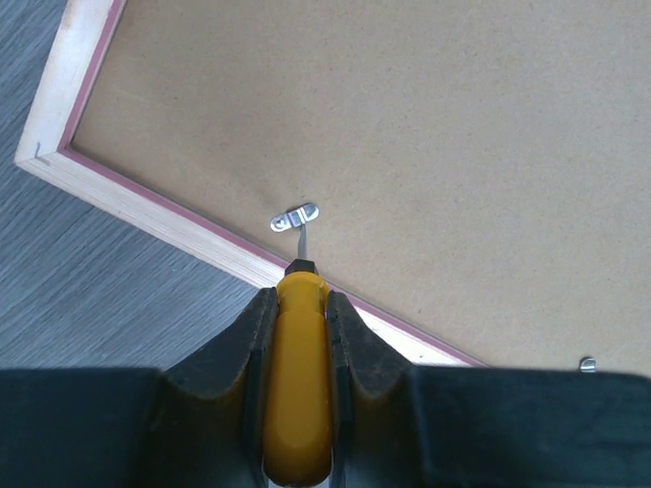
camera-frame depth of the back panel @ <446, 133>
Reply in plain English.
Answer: It's about 20.2 centimetres away.
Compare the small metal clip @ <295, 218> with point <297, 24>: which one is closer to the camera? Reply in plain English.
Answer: It looks like point <297, 24> is nearer.
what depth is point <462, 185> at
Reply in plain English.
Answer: Estimated at 21.2 centimetres.
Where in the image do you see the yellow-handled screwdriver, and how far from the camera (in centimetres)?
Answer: <299, 376>, 9.6 centimetres
